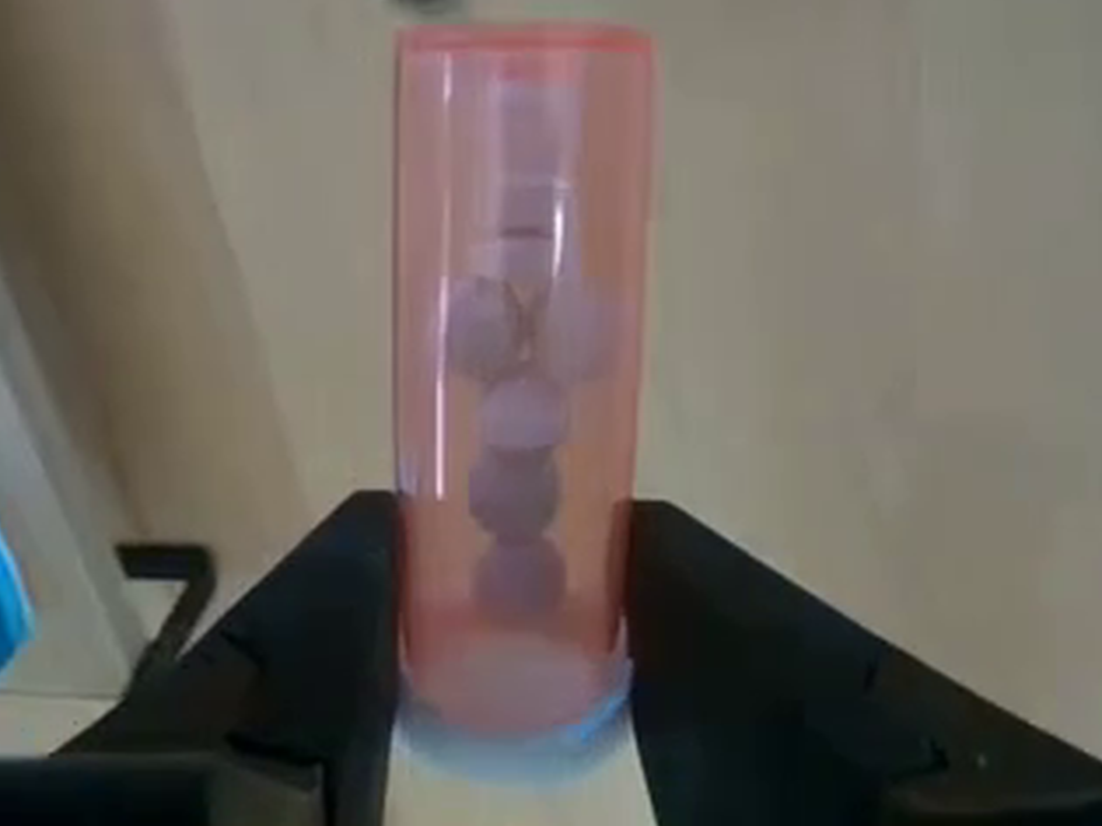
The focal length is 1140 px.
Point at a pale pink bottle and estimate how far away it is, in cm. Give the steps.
Position in the image: (526, 99)
Edges: (524, 26), (524, 740)
Span in the image = 740 - 26 = 714 px
Actual span ≈ 6.2 cm
Depth = focal length · actual span / span in the image = 1140 · 6.2 / 714 = 9.9 cm
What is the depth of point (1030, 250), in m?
0.211
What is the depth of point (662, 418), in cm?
24.7
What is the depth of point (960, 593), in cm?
25.1
